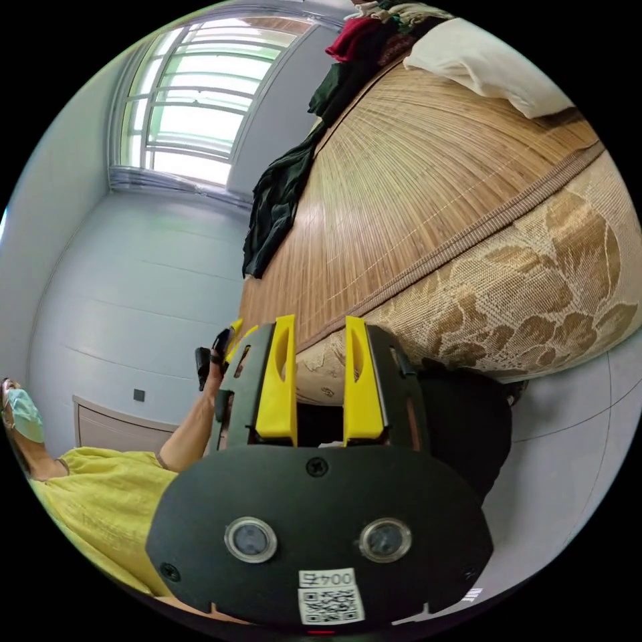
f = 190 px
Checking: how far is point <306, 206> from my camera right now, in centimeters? About 52.1 cm.
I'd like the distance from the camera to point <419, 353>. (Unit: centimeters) Looks like 15.4 cm.
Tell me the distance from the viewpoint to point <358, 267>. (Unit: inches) Approximately 9.0 in.
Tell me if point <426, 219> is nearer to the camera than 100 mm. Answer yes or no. No.
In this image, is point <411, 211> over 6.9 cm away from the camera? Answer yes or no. Yes.
